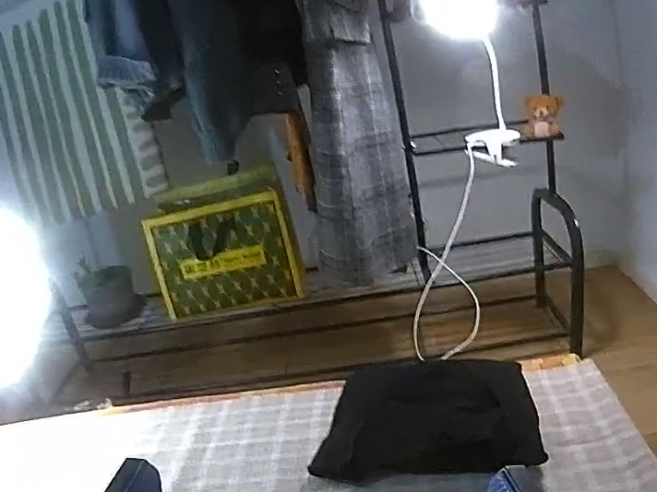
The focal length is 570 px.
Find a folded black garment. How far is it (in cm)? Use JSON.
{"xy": [429, 419], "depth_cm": 62.4}
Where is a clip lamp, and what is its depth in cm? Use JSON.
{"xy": [458, 9], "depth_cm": 89.5}
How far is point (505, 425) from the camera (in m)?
0.591
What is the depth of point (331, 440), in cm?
64.2
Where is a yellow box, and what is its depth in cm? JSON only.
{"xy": [226, 251], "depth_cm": 125.1}
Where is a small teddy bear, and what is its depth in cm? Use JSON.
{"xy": [543, 115], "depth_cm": 111.9}
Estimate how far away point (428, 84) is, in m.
1.275
